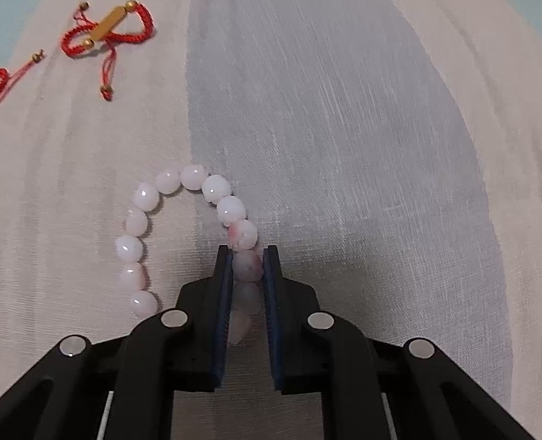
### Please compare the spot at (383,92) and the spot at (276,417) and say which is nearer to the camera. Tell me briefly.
The spot at (276,417), by the look of it.

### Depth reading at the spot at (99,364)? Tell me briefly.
The spot at (99,364) sits about 69 mm away.

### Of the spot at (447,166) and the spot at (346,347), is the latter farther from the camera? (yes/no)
no

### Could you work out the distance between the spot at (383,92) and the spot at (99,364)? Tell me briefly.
They're about 177 mm apart.

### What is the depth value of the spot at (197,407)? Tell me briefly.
Roughly 121 mm from the viewpoint.

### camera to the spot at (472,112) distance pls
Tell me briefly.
It's about 163 mm away.

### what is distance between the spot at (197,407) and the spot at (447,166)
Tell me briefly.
Close to 165 mm.

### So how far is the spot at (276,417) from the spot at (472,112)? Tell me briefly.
Looks like 193 mm.

